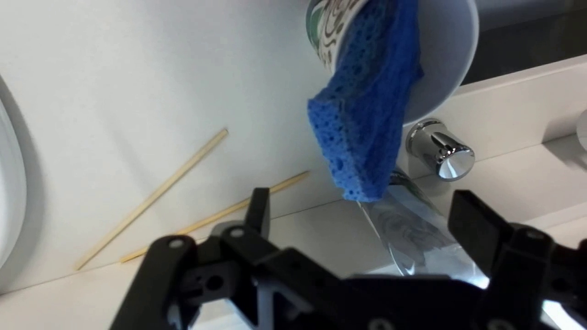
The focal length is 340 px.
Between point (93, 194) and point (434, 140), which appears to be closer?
point (93, 194)

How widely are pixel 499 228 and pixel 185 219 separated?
29.9cm

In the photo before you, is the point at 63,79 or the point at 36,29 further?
the point at 63,79

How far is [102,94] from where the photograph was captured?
0.871 ft

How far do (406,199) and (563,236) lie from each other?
0.662ft

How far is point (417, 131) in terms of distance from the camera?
35.6 centimetres

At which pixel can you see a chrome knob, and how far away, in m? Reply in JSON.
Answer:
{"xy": [440, 149], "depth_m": 0.326}

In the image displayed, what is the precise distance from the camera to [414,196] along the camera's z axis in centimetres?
28.1

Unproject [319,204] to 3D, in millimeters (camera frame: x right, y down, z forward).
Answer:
(27, 44, 387)

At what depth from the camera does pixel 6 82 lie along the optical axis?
0.803 feet

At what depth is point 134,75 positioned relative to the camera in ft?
0.865

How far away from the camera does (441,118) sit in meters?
0.364

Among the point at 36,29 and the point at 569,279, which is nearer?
the point at 569,279

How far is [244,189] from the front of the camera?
0.350 meters

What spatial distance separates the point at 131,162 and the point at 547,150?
47.0 centimetres

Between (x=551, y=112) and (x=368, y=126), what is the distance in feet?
1.214

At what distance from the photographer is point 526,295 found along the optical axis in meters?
0.080

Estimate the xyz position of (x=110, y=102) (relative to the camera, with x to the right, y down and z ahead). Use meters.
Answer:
(-0.149, -0.051, 0.270)
